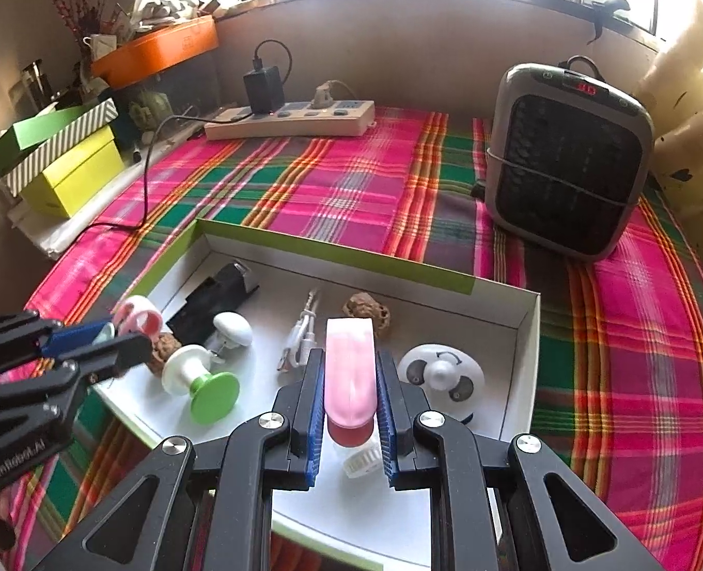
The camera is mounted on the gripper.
Depth to the spot at pixel 435,333, please. (in inches) 7.0 in.
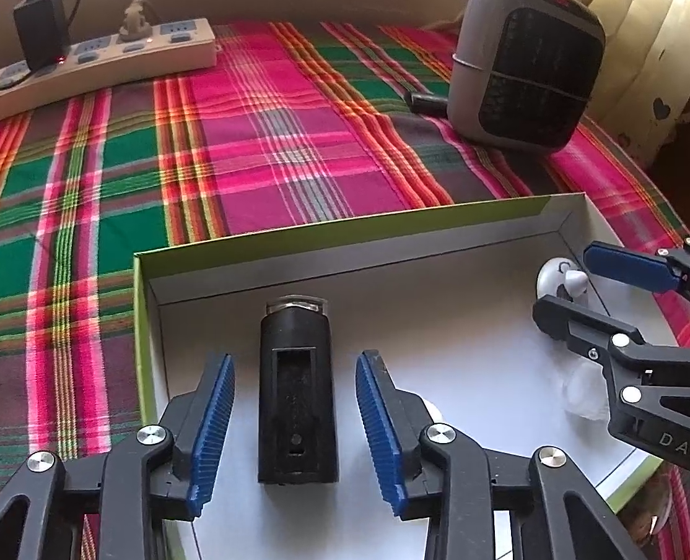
Depth to the spot at pixel 428,75, please. (in inches) 13.0 in.
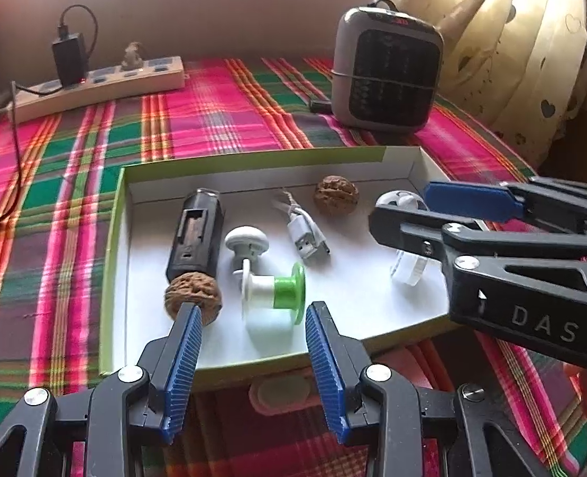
Depth to the spot at pixel 215,167, please. (in inches) 8.7 in.
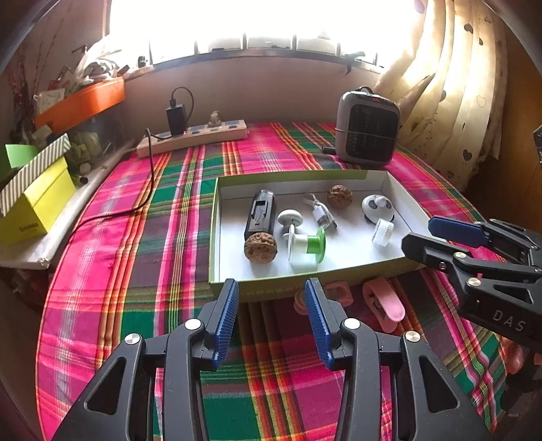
Depth to the spot at pixel 334,355, please. (in inches) 2.5 in.
